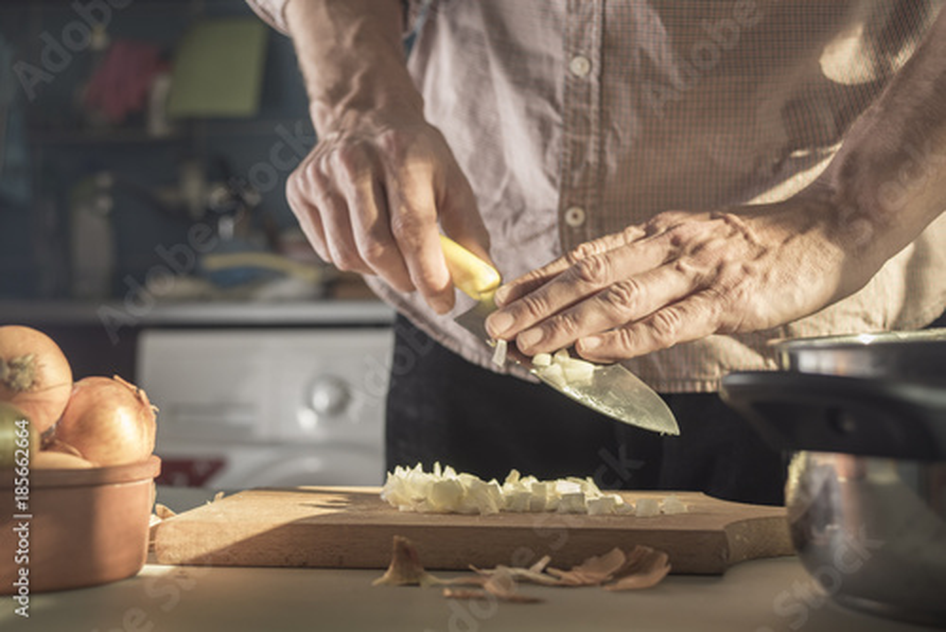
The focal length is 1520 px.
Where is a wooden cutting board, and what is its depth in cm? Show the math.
Location: (456, 534)
Edge pixels: (156, 534), (786, 534)
Size in pixels = 786 - 156 = 630 px
Real size ~ 35.4 cm
Depth = focal length * real size / size in pixels = 1520 * 35.4 / 630 = 85.4 cm
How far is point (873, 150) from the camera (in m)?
0.928
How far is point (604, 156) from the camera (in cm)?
110.8
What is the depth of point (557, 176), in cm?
111.7
